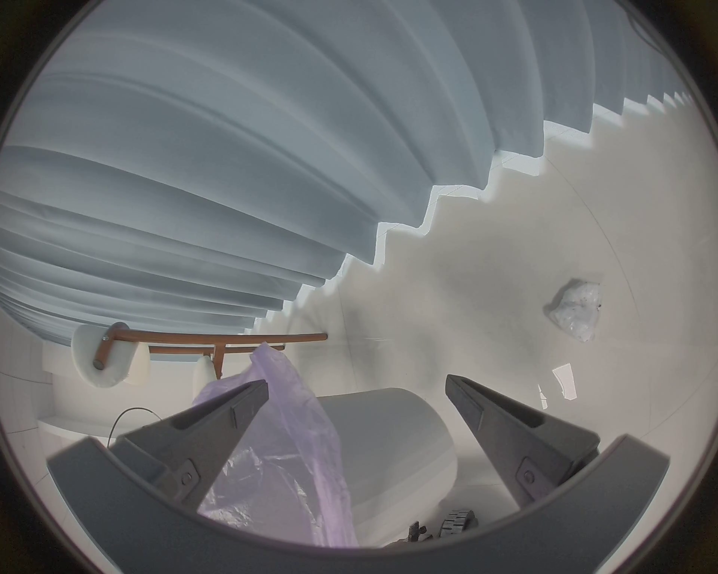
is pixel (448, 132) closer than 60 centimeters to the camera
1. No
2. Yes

2.

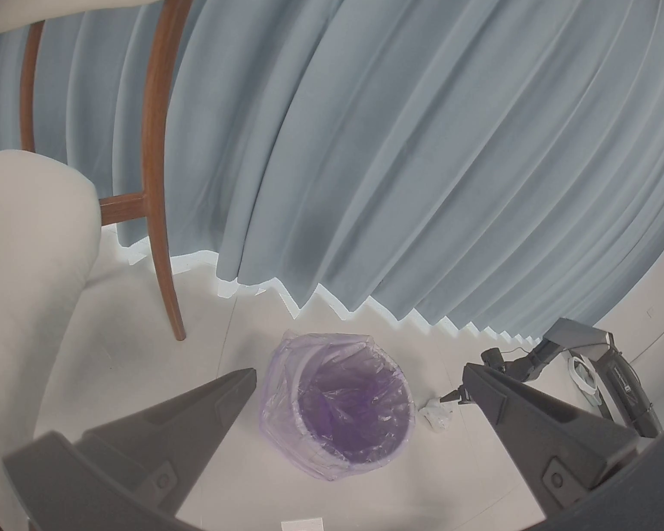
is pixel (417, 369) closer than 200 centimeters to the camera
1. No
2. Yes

2.

